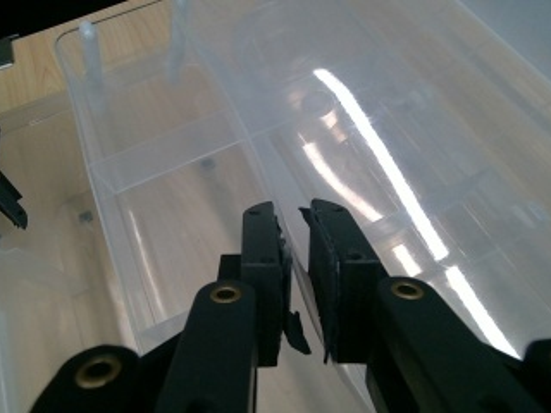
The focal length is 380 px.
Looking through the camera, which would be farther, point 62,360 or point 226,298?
point 62,360

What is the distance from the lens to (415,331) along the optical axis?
6.1 centimetres

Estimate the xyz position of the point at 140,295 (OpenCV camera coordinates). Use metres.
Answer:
(-0.104, 0.068, 0.284)

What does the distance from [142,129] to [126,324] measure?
0.18 meters

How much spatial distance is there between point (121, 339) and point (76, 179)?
0.16 meters

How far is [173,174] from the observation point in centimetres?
32.7

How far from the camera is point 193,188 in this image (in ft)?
1.05

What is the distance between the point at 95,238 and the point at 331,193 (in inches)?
8.10

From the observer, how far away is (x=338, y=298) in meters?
0.08

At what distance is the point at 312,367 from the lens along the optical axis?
10.49 inches

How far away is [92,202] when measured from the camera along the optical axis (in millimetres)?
335

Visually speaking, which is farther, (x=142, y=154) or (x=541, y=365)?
(x=142, y=154)

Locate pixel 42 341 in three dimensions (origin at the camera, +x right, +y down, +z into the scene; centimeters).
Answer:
(-18.0, 10.4, 28.0)

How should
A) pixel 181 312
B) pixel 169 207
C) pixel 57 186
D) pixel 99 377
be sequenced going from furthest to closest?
pixel 57 186
pixel 169 207
pixel 181 312
pixel 99 377

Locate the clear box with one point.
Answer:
(379, 147)

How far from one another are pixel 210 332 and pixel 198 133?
306 millimetres

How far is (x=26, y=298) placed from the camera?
11.65 inches

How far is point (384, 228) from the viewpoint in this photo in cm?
29.6
